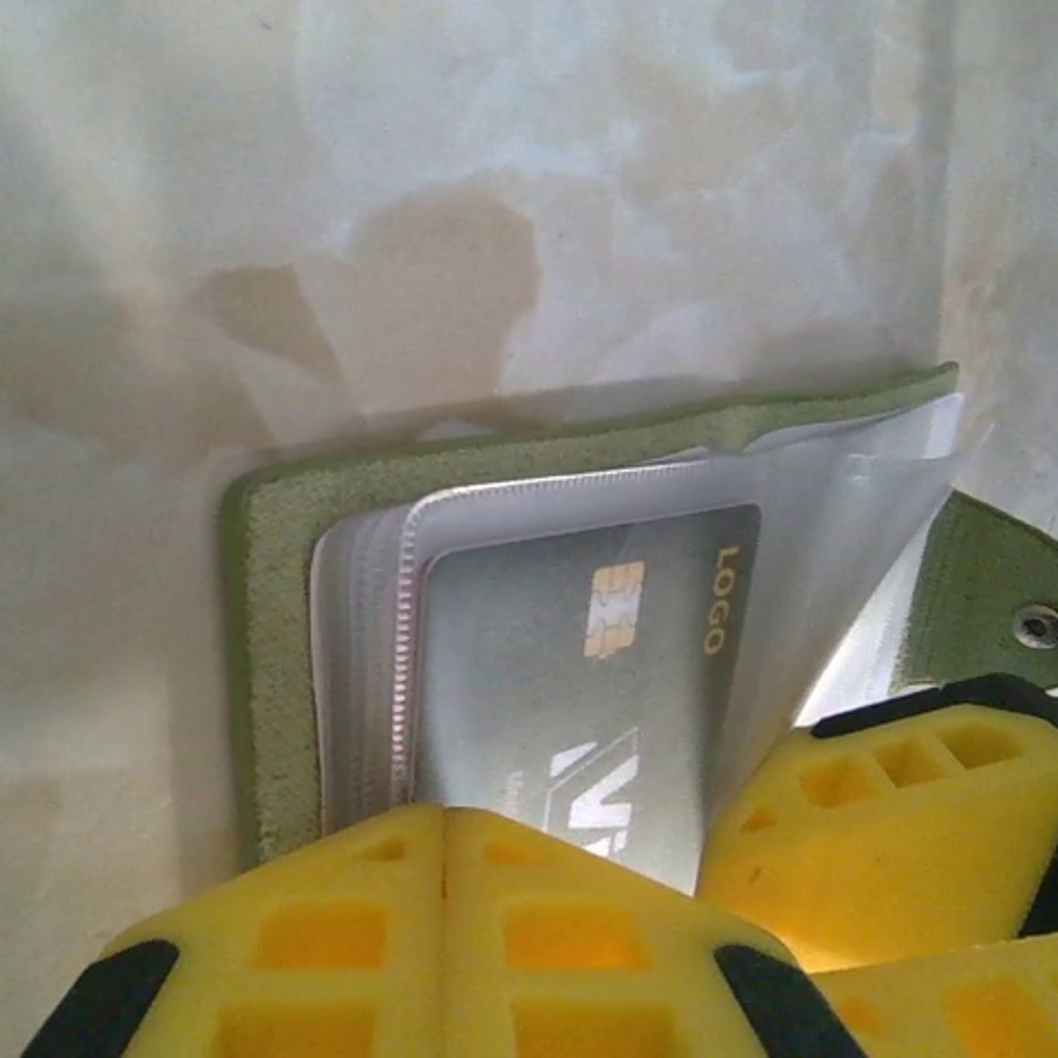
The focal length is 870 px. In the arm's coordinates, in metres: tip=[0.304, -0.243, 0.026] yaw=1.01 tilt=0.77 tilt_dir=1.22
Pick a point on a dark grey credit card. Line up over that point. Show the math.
Dark grey credit card: at (576, 651)
Where the gripper would land: (380, 807)
Offset right in the picture ≈ 0.022 m
Offset up in the picture ≈ 0.017 m
Picture right, in the arm's axes = (cos(yaw), sin(yaw)) = (cos(1.01), sin(1.01)) = (0.532, 0.847)
Picture up, in the arm's axes = (-sin(yaw), cos(yaw)) = (-0.847, 0.532)
Move = offset right × picture right + offset up × picture up = 0.022 × (0.532, 0.847) + 0.017 × (-0.847, 0.532) = (-0.003, 0.028) m
Target = tip + move = (0.304, -0.243) + (-0.003, 0.028) = (0.301, -0.215) m
Distance to move = √((-0.003)² + 0.028²) = 0.028 m
Lined up already (within 0.02 m)? 0.028 ≥ 0.02, so no
